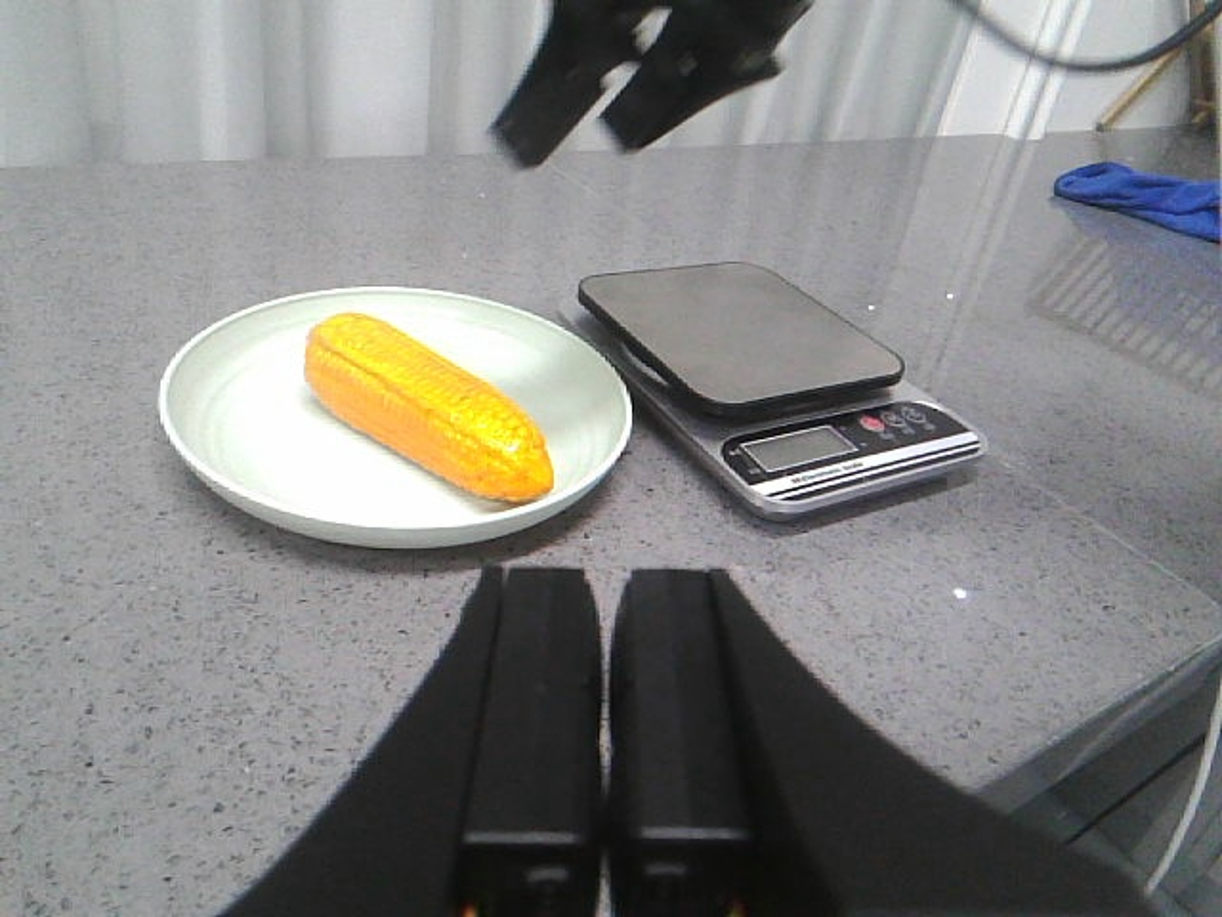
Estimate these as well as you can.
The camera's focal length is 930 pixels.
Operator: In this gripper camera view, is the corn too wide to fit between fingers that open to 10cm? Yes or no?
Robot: No.
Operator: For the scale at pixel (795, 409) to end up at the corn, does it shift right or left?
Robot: left
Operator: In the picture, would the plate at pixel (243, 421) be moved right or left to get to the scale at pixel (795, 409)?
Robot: right
